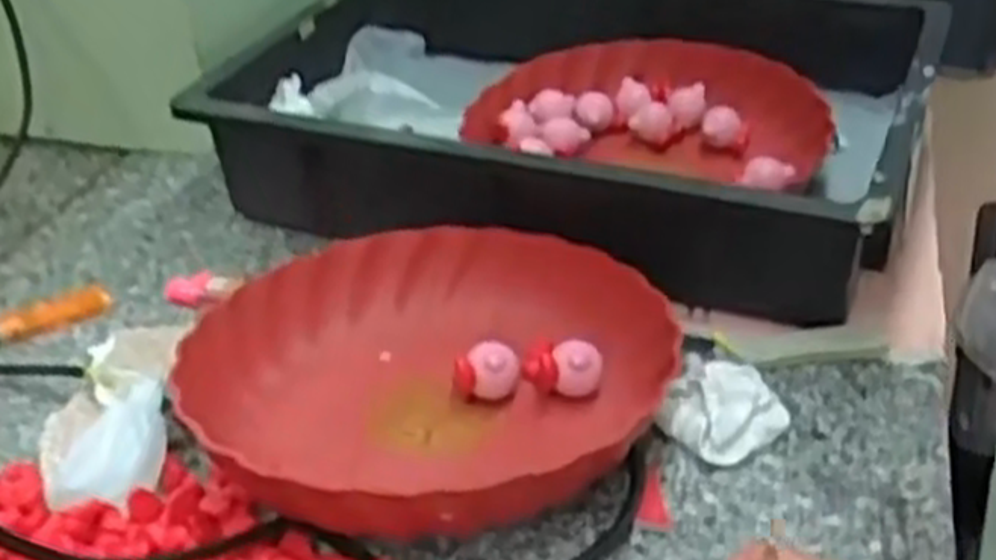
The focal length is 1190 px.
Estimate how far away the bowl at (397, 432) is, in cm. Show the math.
Edge pixels: (169, 394), (679, 358)
Actual size ~ 25.9 cm
Size in pixels = sqrt((679 - 169)**2 + (394 - 358)**2) = 511 px
Depth = focal length * actual size / size in pixels = 1190 * 25.9 / 511 = 60.3 cm
